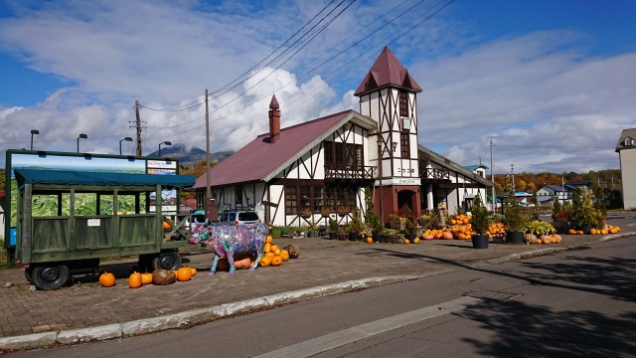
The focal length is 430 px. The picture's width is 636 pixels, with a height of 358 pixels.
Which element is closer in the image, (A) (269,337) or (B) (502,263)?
(A) (269,337)

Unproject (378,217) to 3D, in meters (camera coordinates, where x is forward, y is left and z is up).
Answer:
(21.55, -2.98, -1.90)

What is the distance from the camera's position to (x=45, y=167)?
15133 millimetres

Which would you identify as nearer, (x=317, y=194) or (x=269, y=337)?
(x=269, y=337)

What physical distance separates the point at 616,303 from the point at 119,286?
34.8ft

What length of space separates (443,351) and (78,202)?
15537 mm

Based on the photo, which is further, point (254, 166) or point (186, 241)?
point (254, 166)

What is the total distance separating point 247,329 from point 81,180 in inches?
251

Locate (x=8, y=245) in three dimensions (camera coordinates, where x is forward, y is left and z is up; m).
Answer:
(13.48, 9.59, -2.05)

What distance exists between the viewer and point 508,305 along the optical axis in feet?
26.1

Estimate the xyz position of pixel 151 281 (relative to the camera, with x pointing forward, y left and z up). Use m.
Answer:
(10.87, 4.16, -2.57)

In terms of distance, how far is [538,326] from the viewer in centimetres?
650

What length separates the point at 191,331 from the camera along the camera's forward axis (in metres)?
7.00

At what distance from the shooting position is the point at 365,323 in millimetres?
7027

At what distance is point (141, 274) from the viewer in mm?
10758

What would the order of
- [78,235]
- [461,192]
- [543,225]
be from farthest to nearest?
[461,192]
[543,225]
[78,235]

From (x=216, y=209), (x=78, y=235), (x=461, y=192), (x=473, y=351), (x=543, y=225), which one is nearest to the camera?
(x=473, y=351)

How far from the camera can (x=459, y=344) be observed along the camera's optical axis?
5816mm

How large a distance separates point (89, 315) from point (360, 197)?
25060mm

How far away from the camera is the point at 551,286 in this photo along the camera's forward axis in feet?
31.3

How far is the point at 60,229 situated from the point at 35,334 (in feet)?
14.9

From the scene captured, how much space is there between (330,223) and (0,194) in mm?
17064

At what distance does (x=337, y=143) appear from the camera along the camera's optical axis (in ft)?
101
